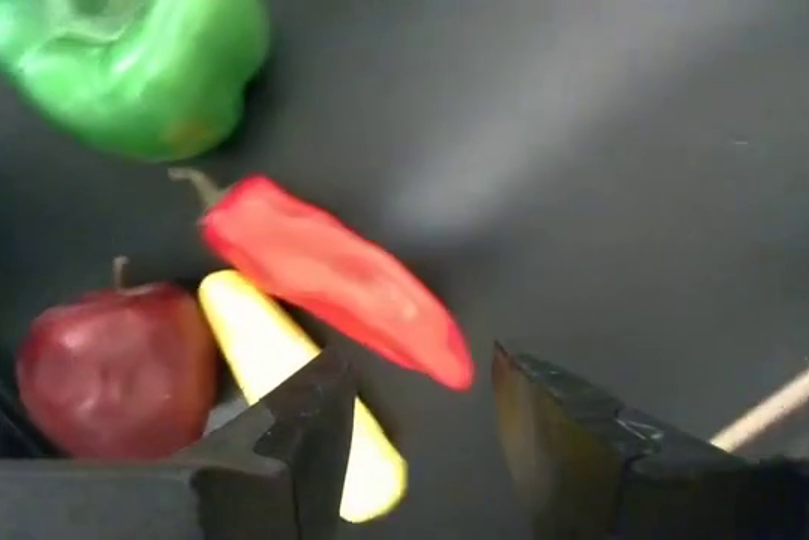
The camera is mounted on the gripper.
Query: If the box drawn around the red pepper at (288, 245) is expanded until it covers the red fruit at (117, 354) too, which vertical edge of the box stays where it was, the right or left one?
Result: right
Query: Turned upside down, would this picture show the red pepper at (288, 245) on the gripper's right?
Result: yes
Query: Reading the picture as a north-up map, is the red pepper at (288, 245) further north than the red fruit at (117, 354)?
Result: yes
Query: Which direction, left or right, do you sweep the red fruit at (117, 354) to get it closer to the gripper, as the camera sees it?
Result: right
